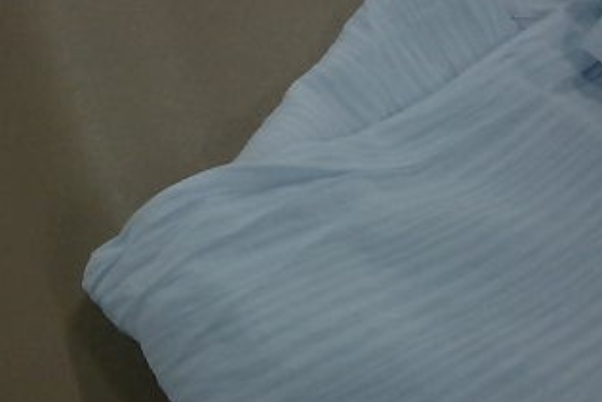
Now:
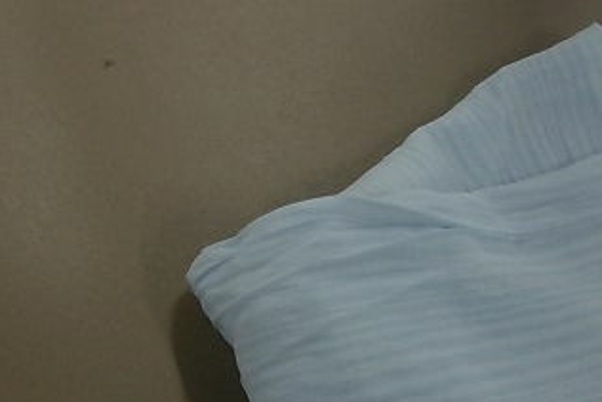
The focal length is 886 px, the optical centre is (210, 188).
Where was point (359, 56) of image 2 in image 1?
hidden
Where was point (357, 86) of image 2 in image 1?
hidden
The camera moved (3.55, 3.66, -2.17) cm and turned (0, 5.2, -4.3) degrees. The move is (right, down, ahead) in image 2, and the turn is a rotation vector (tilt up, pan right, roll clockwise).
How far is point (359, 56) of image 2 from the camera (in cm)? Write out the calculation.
Same point in image 1: hidden, so can't triangulate
Depth by eye: about 35.6 cm
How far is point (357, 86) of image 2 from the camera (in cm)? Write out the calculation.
Same point in image 1: hidden, so can't triangulate
Depth by eye: about 34.7 cm
